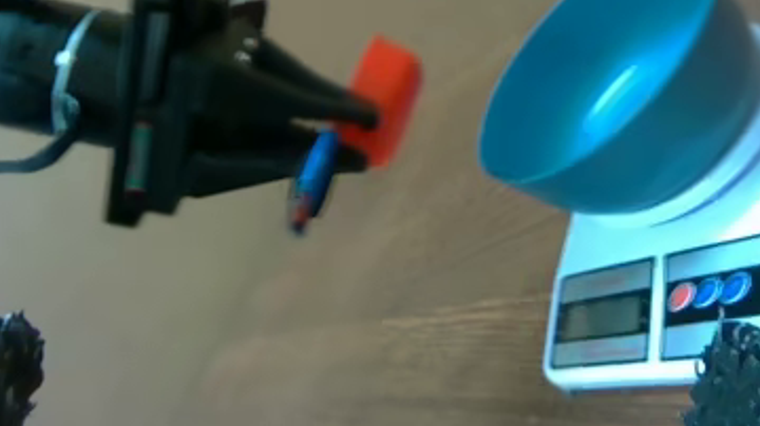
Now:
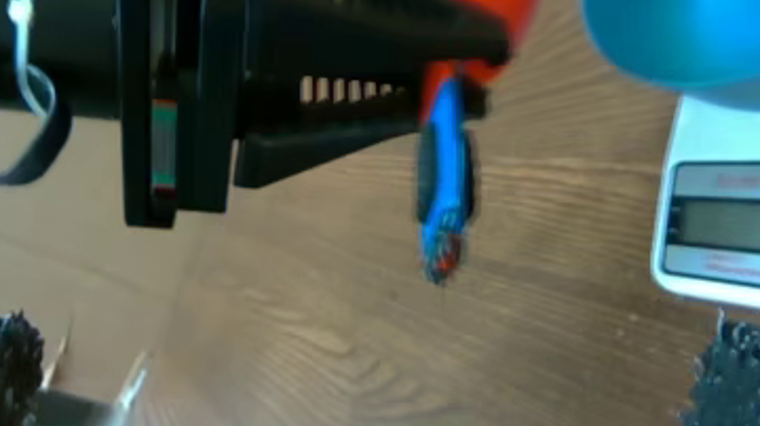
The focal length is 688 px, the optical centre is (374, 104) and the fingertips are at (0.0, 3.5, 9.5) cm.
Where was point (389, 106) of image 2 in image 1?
[292, 150]
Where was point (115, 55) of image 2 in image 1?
[115, 93]
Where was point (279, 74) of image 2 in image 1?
[217, 111]
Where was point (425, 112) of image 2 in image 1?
[316, 148]
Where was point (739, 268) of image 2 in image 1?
[605, 351]
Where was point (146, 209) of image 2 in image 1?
[121, 207]
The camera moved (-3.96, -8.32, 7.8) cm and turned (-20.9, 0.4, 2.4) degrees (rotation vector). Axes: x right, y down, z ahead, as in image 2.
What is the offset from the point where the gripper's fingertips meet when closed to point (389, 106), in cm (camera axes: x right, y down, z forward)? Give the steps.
Same point in image 1: (292, 150)
Lens distortion: small
Without the rotation = (292, 150) rotated by (20.9, -0.4, -2.4) degrees = (280, -104)
Shift in y = -104 - 106 = -210 px
Pixels from centre = -104 - 104 = -208 px
Depth = (focal length * move down - pixels from centre * move ahead) / shift = (688 * (-8.32) - (-208) * 7.8) / (-210) = (-5724.16 - (-1622.4)) / (-210) = -4101.76 / (-210) = 19.5 cm
Right of the camera = (x - centre x) * depth / focal length = (389 - 374) * 19.5 / 688 = 0.4 cm
Down from the camera = (y - centre y) * depth / focal length = (106 - 104) * 19.5 / 688 = 0.1 cm
From the fingertips = (right, down, depth) - fingertips = (0.4, 0.1, 19.5) - (0.0, 3.5, 9.5) = (0.4, -3.4, 10.0) cm
Would closing now pinch that exact spot? no
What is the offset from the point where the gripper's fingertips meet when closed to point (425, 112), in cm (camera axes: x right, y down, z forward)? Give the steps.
Same point in image 1: (316, 148)
Lens distortion: small
Without the rotation = (316, 148) rotated by (20.9, -0.4, -2.4) degrees = (305, -107)
Shift in y = -107 - 112 = -219 px
Pixels from centre = -107 - 104 = -211 px
Depth = (focal length * move down - pixels from centre * move ahead) / shift = (688 * (-8.32) - (-211) * 7.8) / (-219) = (-5724.16 - (-1645.8)) / (-219) = -4078.36 / (-219) = 18.6 cm
Right of the camera = (x - centre x) * depth / focal length = (425 - 374) * 18.6 / 688 = 1.4 cm
Down from the camera = (y - centre y) * depth / focal length = (112 - 104) * 18.6 / 688 = 0.2 cm
From the fingertips = (right, down, depth) - fingertips = (1.4, 0.2, 18.6) - (0.0, 3.5, 9.5) = (1.4, -3.3, 9.1) cm
Would closing now pinch that exact spot? no
